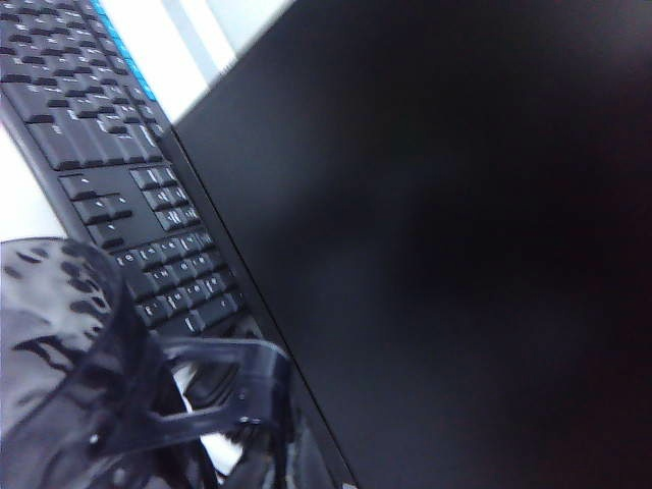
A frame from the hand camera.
Prompt: how far away is the spot at pixel <627, 232> from the camera in this shot
[centimetres]
Response: About 19.7 centimetres.

Prompt: Give me the range from the camera to the spot at pixel <385, 154>. [centimetres]
Response: About 24.3 centimetres.

Prompt: Next: the spot at pixel <593, 273> or the spot at pixel <344, 215>, which is closer to the camera?
Response: The spot at pixel <593, 273>.

